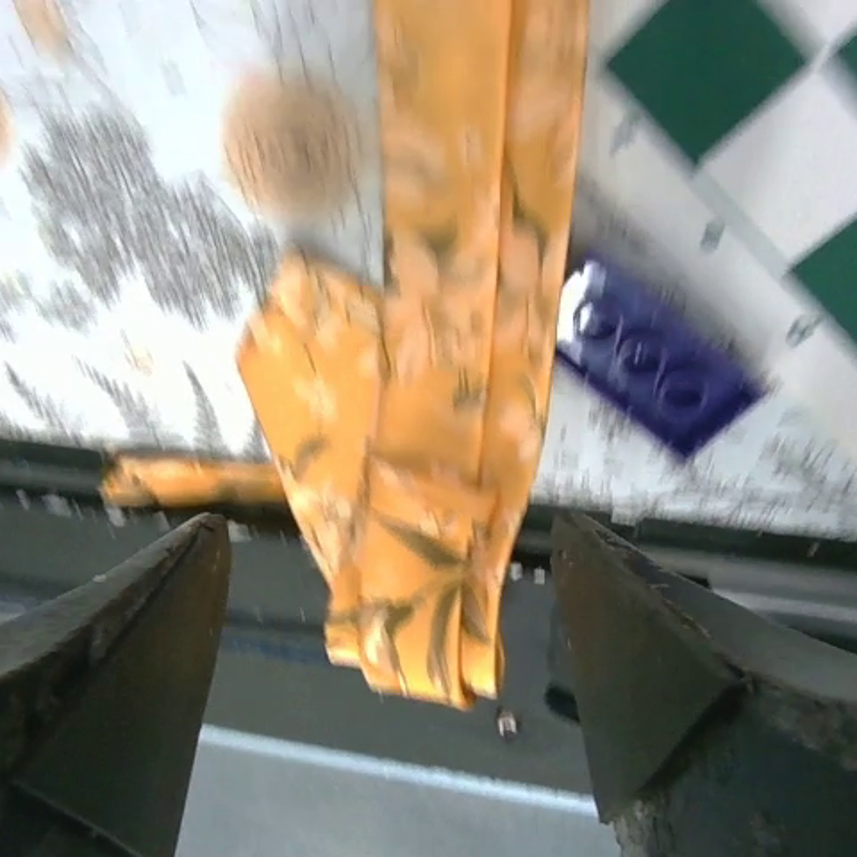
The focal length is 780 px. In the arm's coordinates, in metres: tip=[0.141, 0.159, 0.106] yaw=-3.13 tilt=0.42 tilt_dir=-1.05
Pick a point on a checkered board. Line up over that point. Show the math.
Checkered board: at (818, 133)
Spot straight below the gripper: (455, 353)
Gap right in the picture ≈ 0.087 m
Gap up in the picture ≈ 0.060 m
Picture right, in the arm's axes = (cos(yaw), sin(yaw)) = (cos(-3.13), sin(-3.13)) = (-1.000, -0.012)
Picture up, in the arm's axes = (-sin(yaw), cos(yaw)) = (0.012, -1.000)
Move = gap right × picture right + gap up × picture up = 0.087 × (-1.000, -0.012) + 0.060 × (0.012, -1.000) = (-0.086, -0.061) m
Target = tip + move = (0.141, 0.159) + (-0.086, -0.061) = (0.055, 0.098) m
Distance to move = √((-0.086)² + (-0.061)²) = 0.105 m
Lined up before moving (within 0.02 m)? 0.105 ≥ 0.02, so no
